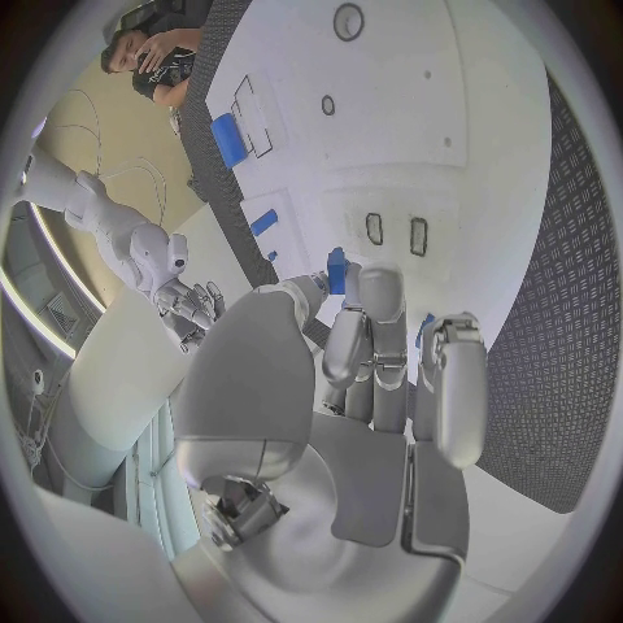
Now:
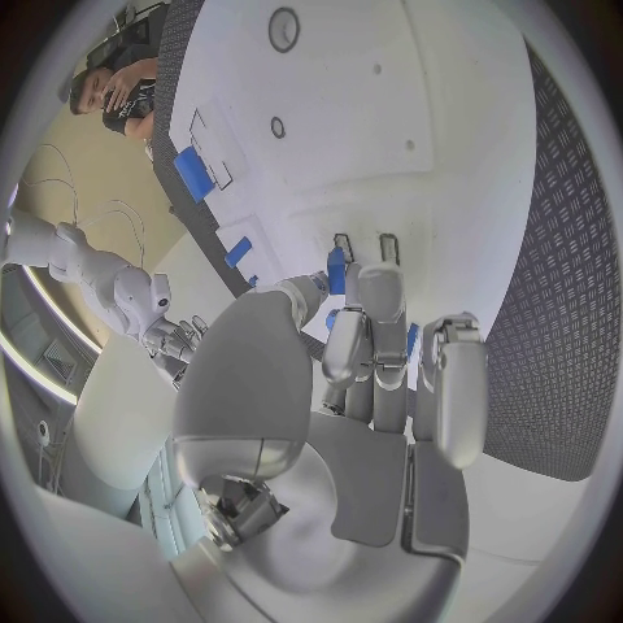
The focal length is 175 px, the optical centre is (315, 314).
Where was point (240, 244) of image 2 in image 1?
[266, 216]
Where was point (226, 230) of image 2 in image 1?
[253, 201]
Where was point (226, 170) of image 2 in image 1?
[267, 138]
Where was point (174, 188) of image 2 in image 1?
[201, 157]
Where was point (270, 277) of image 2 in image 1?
[292, 253]
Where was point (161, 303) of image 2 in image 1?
[177, 263]
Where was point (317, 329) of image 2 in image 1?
[330, 314]
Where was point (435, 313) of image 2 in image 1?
[450, 305]
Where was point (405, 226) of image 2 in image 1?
[436, 213]
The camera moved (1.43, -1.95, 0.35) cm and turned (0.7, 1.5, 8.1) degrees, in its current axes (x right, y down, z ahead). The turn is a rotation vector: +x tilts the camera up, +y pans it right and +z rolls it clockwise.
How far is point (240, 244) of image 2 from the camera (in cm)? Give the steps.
In image 1: (266, 216)
Lens distortion: too large to triangulate
Depth by eye ≈ 20.4 cm
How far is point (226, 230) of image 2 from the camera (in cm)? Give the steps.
In image 1: (253, 201)
Lens distortion: too large to triangulate
Depth by eye ≈ 24.1 cm
